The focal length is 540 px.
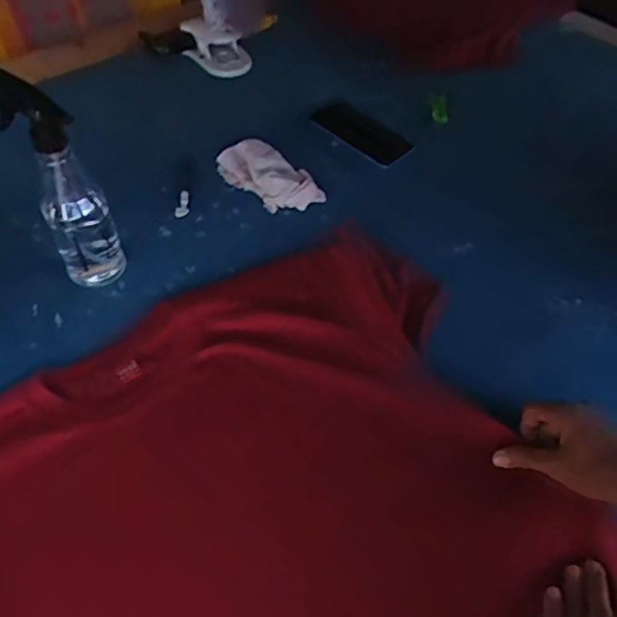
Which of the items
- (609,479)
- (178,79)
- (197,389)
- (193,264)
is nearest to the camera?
(609,479)

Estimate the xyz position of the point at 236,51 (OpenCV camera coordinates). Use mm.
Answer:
(-131, -465, 974)

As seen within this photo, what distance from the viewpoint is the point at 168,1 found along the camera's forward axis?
109.2 centimetres

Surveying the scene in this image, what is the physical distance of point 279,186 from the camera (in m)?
0.727

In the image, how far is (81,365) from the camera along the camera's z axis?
1.916 ft

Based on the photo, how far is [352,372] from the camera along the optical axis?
1.910ft

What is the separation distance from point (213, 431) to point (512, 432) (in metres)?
0.298

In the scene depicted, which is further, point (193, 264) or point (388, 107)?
point (388, 107)

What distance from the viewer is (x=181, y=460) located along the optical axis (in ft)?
1.681

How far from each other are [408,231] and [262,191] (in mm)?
367

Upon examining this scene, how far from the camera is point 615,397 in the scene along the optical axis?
2.328 ft

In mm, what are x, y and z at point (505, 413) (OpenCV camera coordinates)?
(202, 108, 554)

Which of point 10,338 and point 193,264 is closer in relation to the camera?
point 10,338

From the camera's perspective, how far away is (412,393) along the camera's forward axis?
0.574 m

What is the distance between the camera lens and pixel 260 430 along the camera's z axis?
0.536 meters

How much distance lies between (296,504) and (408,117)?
751 millimetres

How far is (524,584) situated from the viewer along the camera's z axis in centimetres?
47.2

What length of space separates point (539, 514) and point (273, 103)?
76.5 centimetres

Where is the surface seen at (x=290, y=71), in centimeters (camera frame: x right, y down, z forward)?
(-3.1, -42.3, 96.1)

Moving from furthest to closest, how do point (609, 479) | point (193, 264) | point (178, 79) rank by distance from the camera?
point (178, 79)
point (193, 264)
point (609, 479)

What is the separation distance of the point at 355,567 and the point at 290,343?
0.232 meters

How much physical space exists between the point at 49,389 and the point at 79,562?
0.177 metres

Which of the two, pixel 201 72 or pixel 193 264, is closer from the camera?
pixel 193 264
